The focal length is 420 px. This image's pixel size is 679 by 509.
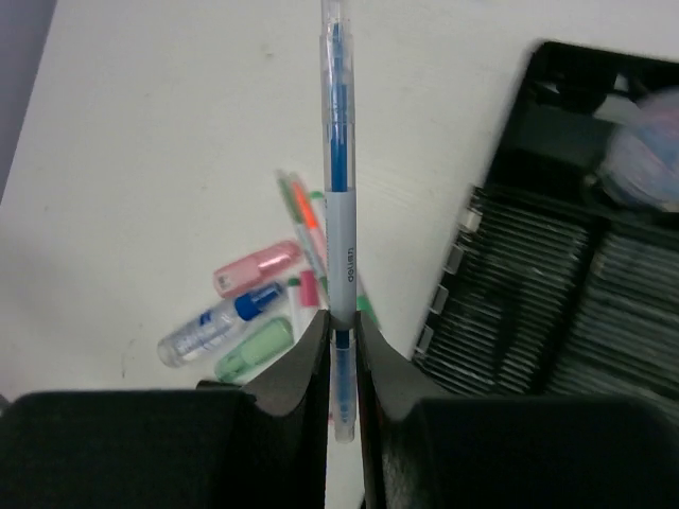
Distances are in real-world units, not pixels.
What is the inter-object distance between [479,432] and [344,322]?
106 millimetres

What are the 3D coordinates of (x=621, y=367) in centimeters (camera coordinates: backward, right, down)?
(-25.9, 17.1, 6.7)

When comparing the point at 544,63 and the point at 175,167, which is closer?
the point at 544,63

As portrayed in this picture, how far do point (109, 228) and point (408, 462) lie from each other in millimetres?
464

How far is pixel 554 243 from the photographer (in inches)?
10.79

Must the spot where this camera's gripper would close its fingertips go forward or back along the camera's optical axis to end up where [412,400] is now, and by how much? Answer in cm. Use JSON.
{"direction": "back", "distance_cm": 7.4}

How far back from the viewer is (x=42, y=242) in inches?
18.51

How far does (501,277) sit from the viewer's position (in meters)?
0.29

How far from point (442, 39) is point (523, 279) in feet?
0.61

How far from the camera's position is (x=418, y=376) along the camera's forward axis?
0.292ft

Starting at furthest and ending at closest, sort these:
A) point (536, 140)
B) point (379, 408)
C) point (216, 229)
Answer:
point (216, 229) → point (536, 140) → point (379, 408)

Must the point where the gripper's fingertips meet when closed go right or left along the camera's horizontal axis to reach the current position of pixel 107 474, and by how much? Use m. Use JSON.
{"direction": "left", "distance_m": 0.016}

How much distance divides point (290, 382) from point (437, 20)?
1.042 feet

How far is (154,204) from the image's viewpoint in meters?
0.41

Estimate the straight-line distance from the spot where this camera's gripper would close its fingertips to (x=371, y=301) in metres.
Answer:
0.18

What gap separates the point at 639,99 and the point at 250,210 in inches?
11.58

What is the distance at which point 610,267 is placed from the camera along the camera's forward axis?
260mm

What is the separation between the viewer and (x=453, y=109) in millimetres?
307

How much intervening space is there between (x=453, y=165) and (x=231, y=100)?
0.21 meters

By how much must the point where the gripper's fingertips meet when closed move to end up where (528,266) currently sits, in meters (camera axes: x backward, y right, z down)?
(-0.131, 0.123, -0.014)

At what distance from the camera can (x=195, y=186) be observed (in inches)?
15.43

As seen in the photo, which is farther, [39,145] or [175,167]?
[39,145]

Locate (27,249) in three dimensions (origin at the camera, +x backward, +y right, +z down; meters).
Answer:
(-0.480, -0.374, -0.013)

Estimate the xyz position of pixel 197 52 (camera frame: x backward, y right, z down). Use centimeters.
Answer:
(-39.5, -14.3, -19.9)

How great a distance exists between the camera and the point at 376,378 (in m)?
0.09

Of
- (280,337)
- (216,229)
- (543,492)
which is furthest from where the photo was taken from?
(216,229)

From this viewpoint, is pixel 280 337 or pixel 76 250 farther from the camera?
pixel 76 250
